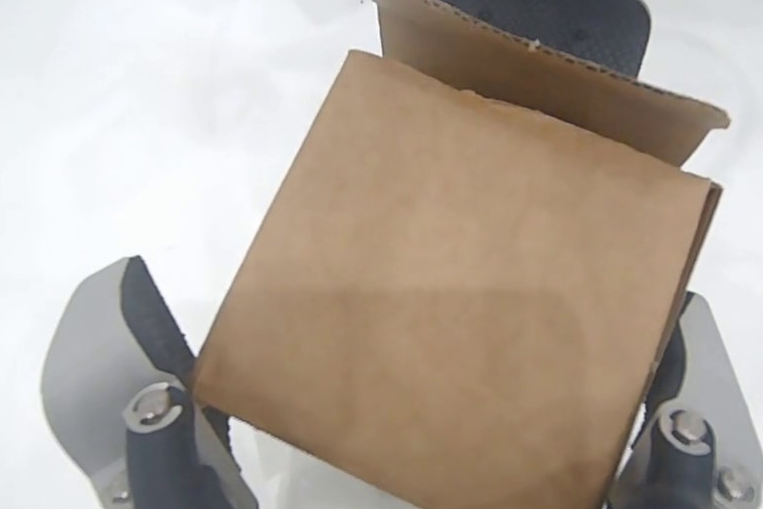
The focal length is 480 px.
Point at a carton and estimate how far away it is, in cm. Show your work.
Pixel: (460, 298)
Edges: (264, 219), (648, 381)
Size in pixels = sqrt((648 - 264)**2 + (381 - 219)**2) = 417 px
Physical size ~ 8.3 cm
Depth = focal length * physical size / size in pixels = 480 * 8.3 / 417 = 9.6 cm
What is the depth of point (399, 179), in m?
0.102
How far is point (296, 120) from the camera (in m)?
0.199
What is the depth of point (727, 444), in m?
0.083
